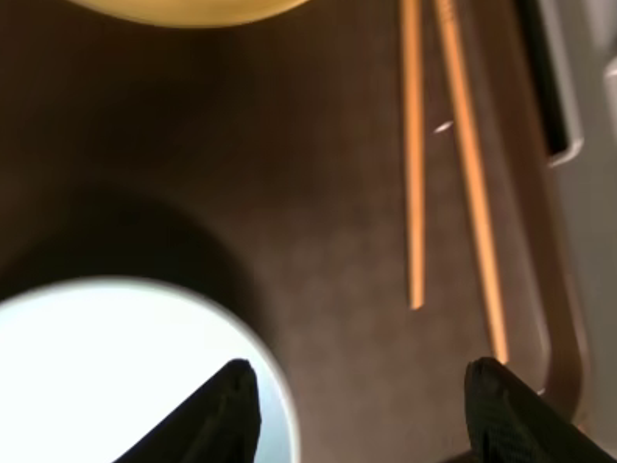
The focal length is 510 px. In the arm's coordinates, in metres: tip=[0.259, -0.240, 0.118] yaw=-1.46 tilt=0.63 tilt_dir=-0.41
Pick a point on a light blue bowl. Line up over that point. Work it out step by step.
Light blue bowl: at (59, 392)
Where the gripper would land: (252, 310)
Error right in the image ≈ -0.069 m
Error up in the image ≈ -0.026 m
Image right, in the arm's axes = (cos(yaw), sin(yaw)) = (cos(-1.46), sin(-1.46)) = (0.111, -0.994)
Image up, in the arm's axes = (-sin(yaw), cos(yaw)) = (0.994, 0.111)
Move = error right * image right + error up * image up = -0.069 * (0.111, -0.994) + (-0.026) * (0.994, 0.111) = (-0.034, 0.066) m
Goal = tip + move = (0.259, -0.240) + (-0.034, 0.066) = (0.225, -0.174) m
Distance to move = sqrt((-0.034)^2 + 0.066^2) = 0.074 m
Lined up already (within 0.02 m)? 0.074 >= 0.02, so no
